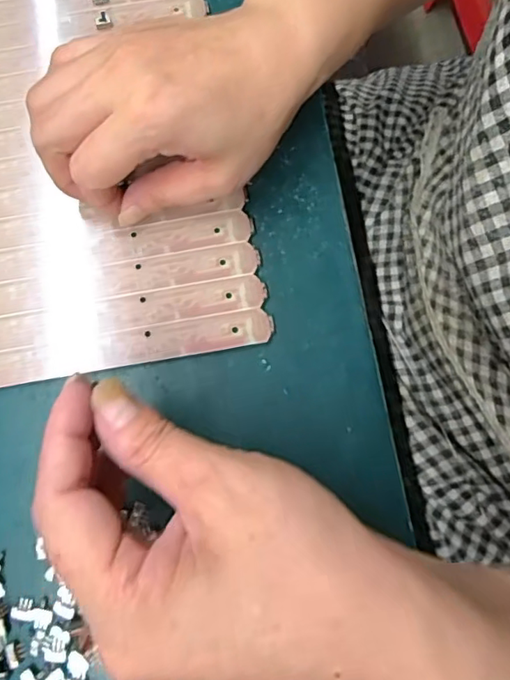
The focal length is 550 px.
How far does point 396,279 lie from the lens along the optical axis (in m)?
0.40

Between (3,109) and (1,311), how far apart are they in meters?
0.11

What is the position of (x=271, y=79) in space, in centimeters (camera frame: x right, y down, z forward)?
(0.6, -11.4, 22.1)

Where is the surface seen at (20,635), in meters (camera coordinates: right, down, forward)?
(-0.105, 0.124, 0.257)

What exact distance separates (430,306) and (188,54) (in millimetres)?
217

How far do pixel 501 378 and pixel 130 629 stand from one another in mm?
247

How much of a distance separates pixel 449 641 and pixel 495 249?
0.472ft

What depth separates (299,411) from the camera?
0.904 ft

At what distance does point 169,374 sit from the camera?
10.71 inches

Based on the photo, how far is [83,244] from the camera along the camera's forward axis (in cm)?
27.1

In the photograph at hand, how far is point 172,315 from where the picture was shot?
0.27m

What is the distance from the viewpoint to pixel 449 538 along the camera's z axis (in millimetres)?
368

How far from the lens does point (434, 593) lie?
181 millimetres

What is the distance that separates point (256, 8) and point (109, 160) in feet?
0.33

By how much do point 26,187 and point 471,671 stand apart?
26.6cm

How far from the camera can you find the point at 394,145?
400 mm

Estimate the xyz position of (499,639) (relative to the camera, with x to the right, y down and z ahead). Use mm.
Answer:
(68, 81, 184)

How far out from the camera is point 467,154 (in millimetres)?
239
